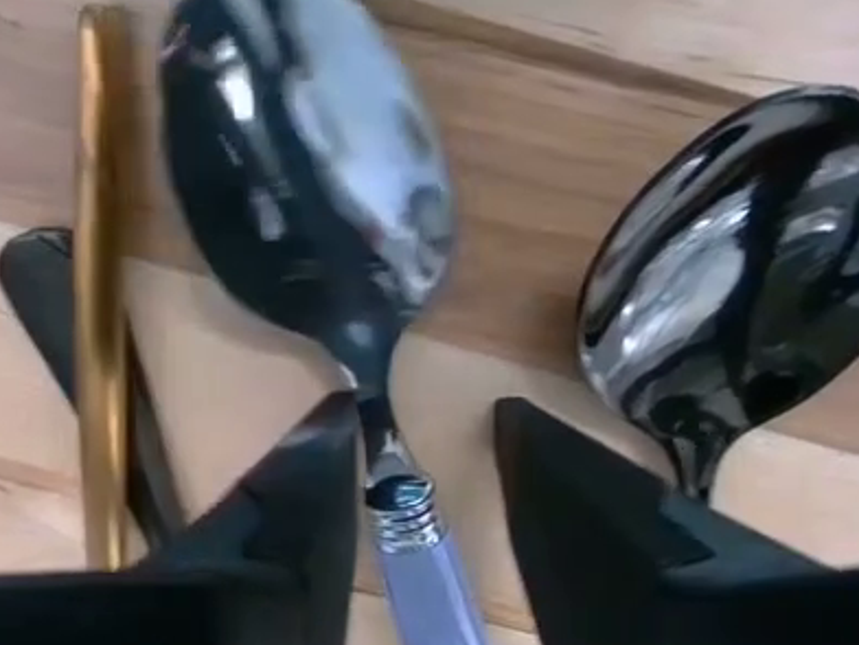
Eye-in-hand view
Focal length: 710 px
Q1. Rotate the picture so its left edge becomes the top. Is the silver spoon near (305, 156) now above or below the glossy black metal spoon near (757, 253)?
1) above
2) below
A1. 1) above

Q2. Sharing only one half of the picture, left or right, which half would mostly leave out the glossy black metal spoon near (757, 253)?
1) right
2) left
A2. 2) left

